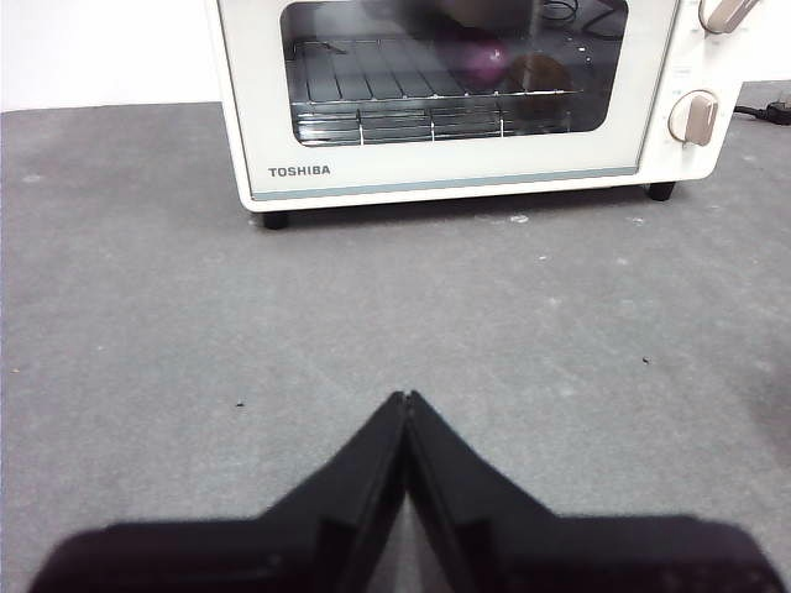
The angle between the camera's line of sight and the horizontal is 36°.
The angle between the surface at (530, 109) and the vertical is 2°.
